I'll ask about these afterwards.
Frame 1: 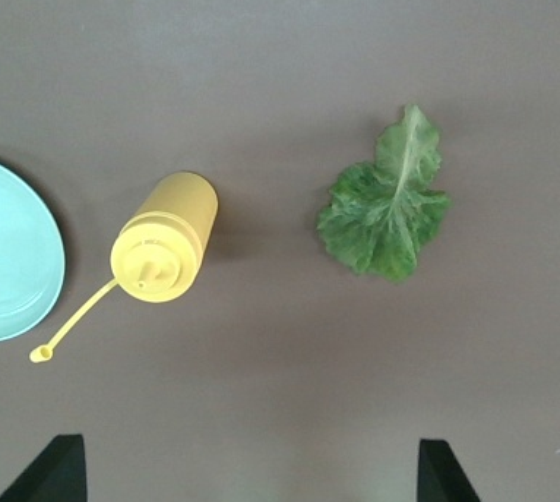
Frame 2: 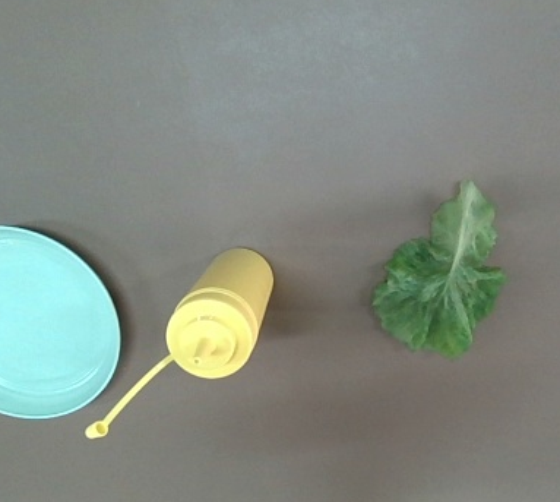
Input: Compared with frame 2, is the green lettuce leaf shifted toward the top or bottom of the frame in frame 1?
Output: top
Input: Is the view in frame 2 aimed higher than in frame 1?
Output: yes
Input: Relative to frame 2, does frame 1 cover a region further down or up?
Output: down
